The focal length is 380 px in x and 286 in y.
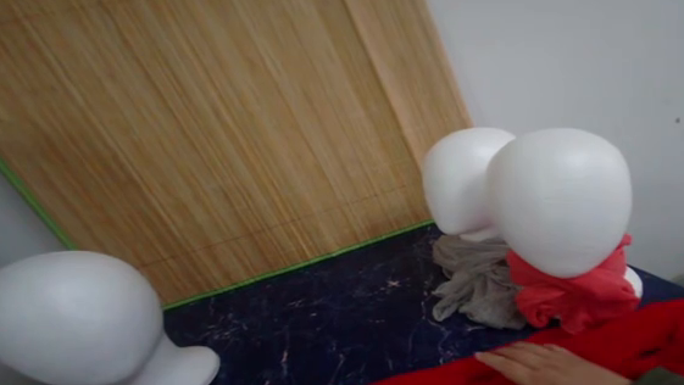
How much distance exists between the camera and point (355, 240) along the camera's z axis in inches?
33.78

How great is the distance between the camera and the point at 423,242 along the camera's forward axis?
79.8 centimetres

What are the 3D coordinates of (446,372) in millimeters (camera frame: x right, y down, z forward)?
(111, 254, 377)

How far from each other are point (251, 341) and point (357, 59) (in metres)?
0.695

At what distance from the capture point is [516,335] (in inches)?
16.32

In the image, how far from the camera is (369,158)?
82.4 cm

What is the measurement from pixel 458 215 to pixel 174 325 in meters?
0.611

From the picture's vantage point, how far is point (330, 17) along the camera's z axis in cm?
76.4

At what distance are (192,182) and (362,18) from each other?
0.525 meters

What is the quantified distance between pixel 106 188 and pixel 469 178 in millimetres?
655

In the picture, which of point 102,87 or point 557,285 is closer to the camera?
point 557,285

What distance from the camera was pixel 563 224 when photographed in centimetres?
36.4

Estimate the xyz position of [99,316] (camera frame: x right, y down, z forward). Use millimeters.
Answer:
(-254, 177, 447)

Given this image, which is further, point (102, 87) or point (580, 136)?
point (102, 87)

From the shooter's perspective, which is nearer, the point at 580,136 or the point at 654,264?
the point at 580,136

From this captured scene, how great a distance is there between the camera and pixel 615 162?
0.359 meters

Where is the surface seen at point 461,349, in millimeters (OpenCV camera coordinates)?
(145, 252, 431)

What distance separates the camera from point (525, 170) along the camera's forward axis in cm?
37.9

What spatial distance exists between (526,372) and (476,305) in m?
0.163

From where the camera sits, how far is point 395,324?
1.741 feet

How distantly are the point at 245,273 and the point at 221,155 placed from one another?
0.333 metres

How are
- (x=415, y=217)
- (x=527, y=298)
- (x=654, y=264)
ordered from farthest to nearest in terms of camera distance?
(x=654, y=264) > (x=415, y=217) > (x=527, y=298)

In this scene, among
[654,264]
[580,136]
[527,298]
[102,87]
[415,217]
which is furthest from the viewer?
[654,264]
